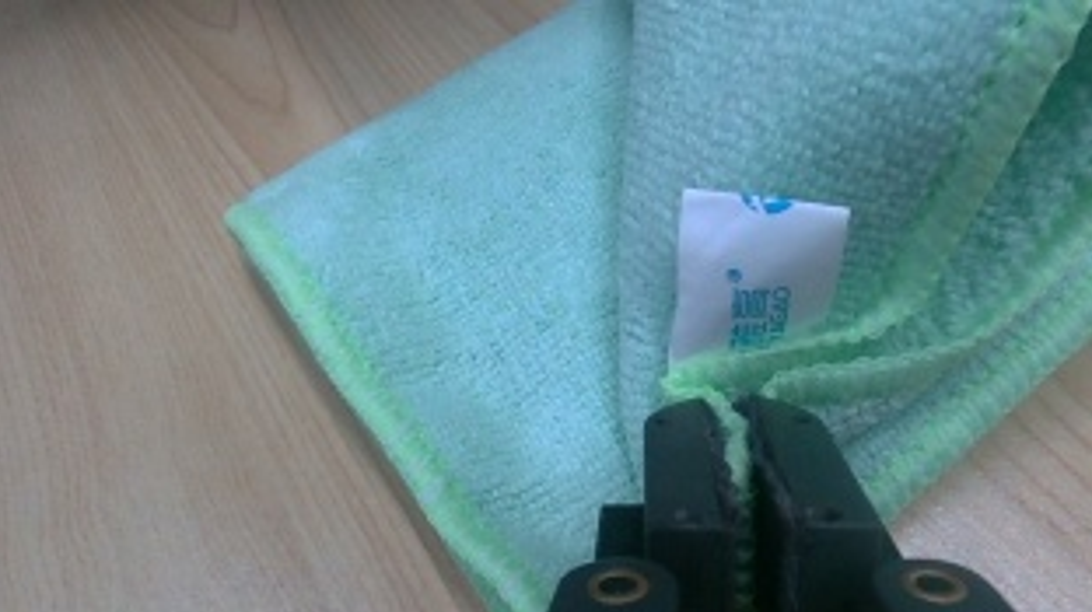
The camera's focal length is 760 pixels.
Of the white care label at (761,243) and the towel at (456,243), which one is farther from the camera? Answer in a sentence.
Of the pair the towel at (456,243) and the white care label at (761,243), the one farther out is the towel.
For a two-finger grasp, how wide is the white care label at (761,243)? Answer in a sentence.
A grasp on the white care label at (761,243) requires a jaw opening of about 20 mm.
